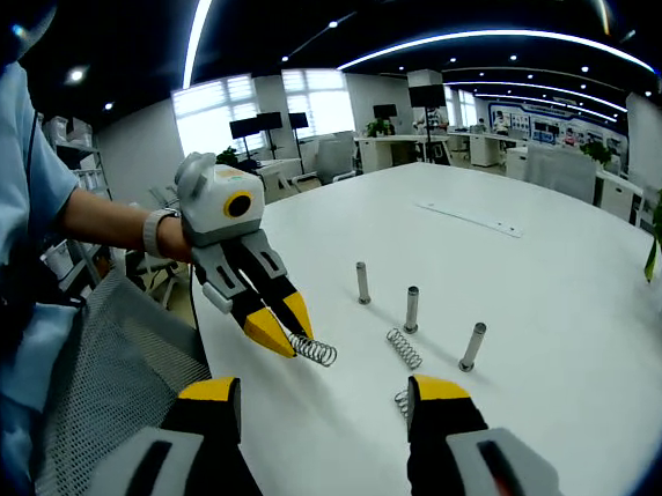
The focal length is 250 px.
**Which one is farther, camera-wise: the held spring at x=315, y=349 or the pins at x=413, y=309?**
The pins is more distant.

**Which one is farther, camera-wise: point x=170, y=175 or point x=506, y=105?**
Point x=506, y=105 is more distant.

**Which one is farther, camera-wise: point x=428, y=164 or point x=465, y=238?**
Point x=428, y=164 is more distant.

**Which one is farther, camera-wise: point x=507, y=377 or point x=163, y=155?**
Point x=163, y=155 is more distant.

